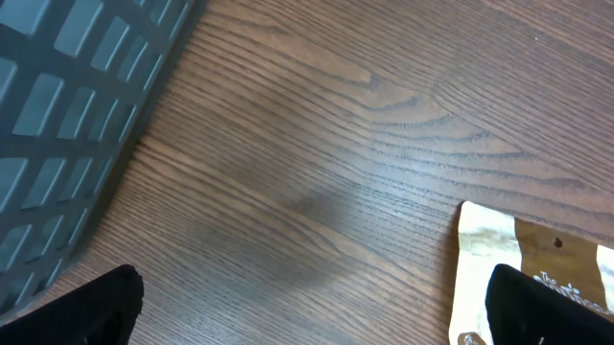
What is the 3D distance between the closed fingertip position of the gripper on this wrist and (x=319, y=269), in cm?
15.1

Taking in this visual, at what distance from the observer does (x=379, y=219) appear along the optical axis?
241mm

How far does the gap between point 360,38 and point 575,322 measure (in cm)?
22.4

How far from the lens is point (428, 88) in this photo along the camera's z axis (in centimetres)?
24.1

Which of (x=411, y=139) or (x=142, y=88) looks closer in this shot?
(x=142, y=88)

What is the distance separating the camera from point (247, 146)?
9.45 inches

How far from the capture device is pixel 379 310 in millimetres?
241

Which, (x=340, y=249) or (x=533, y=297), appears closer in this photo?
(x=533, y=297)

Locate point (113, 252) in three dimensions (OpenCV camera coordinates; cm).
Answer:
(-15.1, 6.2, 24.0)

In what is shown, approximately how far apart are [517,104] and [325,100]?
0.150 meters

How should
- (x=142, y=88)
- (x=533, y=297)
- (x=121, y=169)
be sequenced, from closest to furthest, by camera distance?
(x=533, y=297) < (x=142, y=88) < (x=121, y=169)

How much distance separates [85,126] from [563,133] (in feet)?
1.068

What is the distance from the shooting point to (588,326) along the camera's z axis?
6.1cm

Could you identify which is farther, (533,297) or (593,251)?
(593,251)

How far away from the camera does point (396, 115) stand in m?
0.241

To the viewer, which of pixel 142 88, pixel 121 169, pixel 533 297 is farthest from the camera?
pixel 121 169

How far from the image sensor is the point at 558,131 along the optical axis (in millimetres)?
241

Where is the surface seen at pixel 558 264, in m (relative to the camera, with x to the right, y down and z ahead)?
(0.186, 0.068, 0.229)

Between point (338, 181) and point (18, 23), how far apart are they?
0.191 m

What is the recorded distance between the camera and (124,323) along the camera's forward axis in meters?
0.084

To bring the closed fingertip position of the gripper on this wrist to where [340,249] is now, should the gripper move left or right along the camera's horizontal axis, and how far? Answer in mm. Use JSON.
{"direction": "right", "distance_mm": 25}

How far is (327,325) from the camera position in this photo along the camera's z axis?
24.1cm

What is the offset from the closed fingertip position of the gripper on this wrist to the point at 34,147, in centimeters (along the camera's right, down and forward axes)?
(-11.7, -4.5, 3.8)

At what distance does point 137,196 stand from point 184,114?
0.073 meters

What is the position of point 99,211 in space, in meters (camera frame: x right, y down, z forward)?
(-0.156, 0.028, 0.230)

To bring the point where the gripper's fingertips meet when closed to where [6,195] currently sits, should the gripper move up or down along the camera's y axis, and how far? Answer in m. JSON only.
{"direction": "up", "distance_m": 0.024}

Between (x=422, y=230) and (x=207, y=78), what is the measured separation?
0.669 feet
